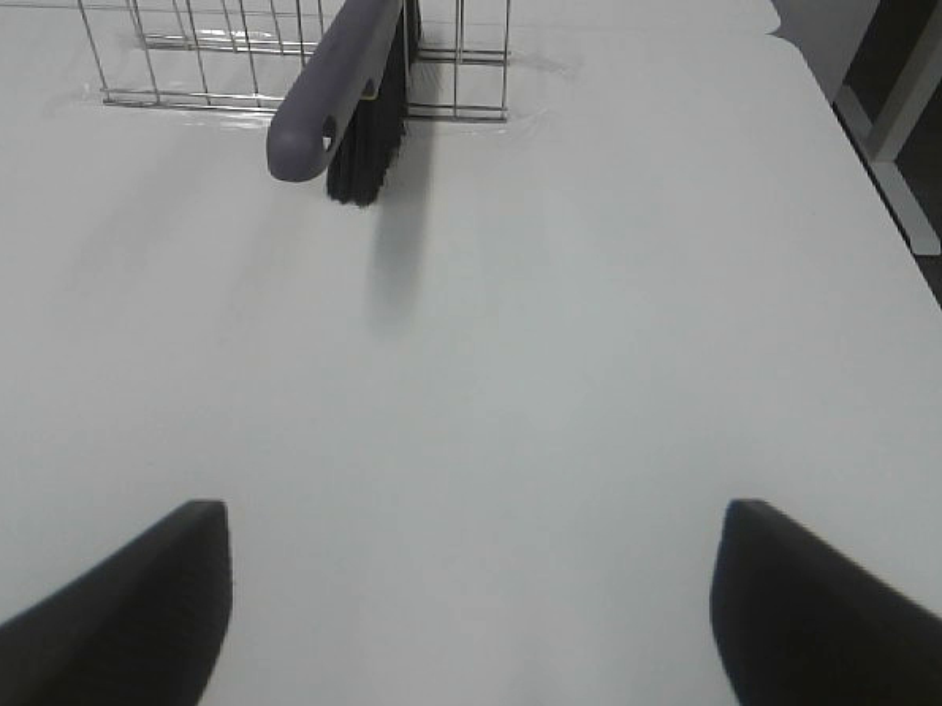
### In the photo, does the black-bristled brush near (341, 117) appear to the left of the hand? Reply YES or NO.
YES

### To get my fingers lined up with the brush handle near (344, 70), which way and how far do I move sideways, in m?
Left 0.057 m

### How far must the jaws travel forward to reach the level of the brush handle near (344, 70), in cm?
31.7 cm

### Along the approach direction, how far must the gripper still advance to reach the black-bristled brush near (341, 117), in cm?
29.6 cm

